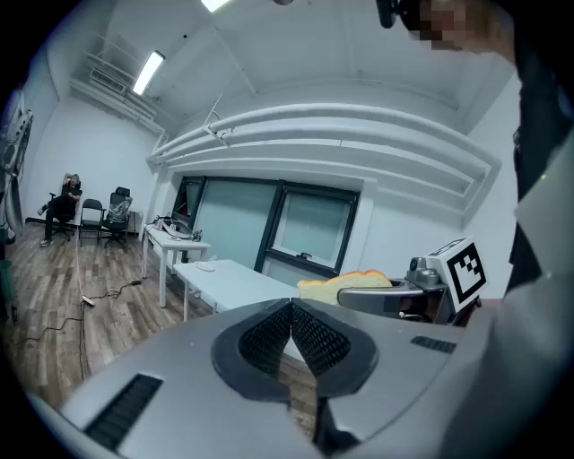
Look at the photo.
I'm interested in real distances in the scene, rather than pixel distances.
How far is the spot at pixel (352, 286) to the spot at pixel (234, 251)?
roughly 6 feet

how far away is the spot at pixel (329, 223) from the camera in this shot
I'd say 5 feet.

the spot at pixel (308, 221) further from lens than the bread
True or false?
True

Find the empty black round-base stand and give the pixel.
I'd need a view that shows the empty black round-base stand, and this one doesn't.

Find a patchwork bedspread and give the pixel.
I can't answer that: there isn't a patchwork bedspread in the photo.

